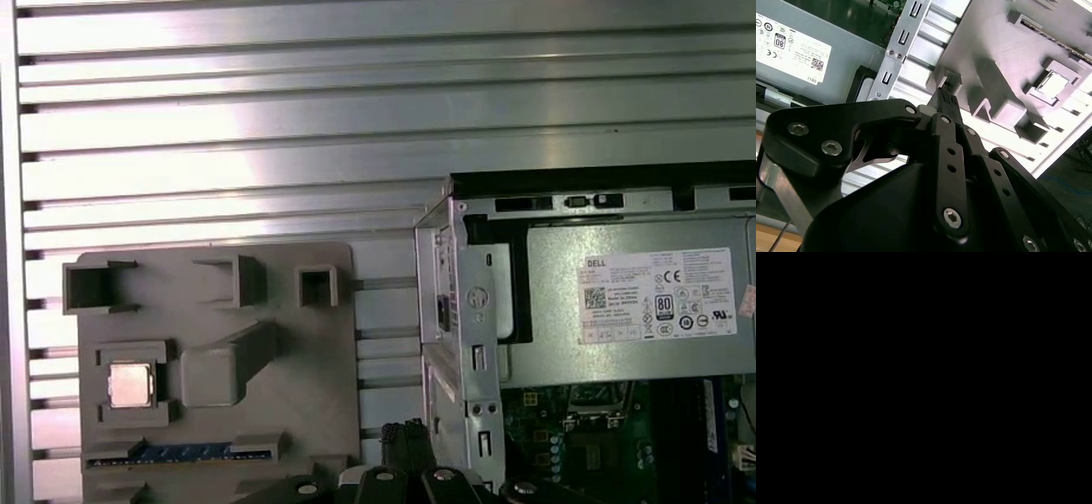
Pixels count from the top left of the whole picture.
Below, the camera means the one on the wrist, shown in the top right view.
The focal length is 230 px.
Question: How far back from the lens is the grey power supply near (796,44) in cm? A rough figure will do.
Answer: 20

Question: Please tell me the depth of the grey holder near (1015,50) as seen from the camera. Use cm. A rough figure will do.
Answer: 34

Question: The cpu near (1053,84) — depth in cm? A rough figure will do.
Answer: 36

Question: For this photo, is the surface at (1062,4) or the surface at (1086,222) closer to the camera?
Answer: surface at (1062,4)

